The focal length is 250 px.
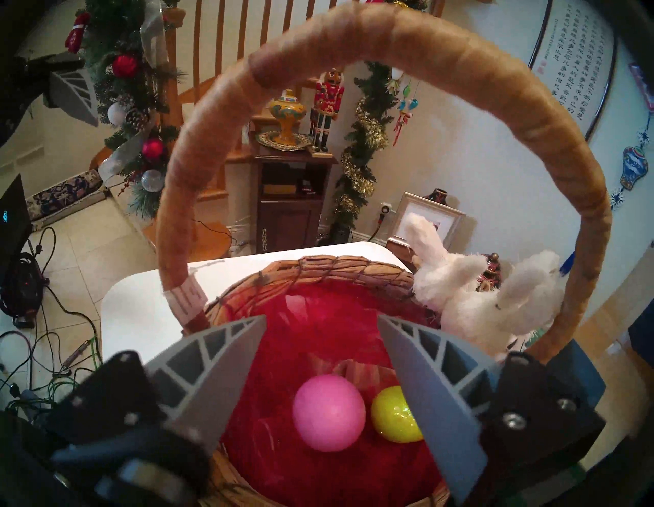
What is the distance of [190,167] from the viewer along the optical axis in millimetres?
71

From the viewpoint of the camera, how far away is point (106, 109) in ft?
2.061

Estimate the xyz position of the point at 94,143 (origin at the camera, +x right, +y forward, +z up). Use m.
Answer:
(-1.714, 1.539, 0.805)

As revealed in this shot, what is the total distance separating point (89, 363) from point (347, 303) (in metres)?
1.212

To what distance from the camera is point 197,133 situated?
6.5cm

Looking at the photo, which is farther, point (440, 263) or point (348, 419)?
point (440, 263)

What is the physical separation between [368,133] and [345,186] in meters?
0.284

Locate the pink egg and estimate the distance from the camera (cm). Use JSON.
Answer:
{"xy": [329, 412], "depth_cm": 11.4}

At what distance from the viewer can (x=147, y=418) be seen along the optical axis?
5.2cm

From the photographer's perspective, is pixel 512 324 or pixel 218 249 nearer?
pixel 512 324

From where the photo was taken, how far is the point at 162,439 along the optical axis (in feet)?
0.156

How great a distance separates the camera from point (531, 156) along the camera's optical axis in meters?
0.936

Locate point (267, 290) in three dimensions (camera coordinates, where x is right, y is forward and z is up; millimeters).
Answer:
(-44, 198, -32)

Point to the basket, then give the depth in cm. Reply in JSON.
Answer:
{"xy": [318, 272], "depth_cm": 22.5}

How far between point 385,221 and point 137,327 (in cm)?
134.3

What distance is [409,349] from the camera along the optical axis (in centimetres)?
8.7

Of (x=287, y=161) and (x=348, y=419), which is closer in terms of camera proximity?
(x=348, y=419)

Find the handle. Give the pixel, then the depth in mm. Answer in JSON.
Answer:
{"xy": [389, 38], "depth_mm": 45}

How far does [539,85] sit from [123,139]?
3.265 ft

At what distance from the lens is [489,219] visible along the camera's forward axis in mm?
1174
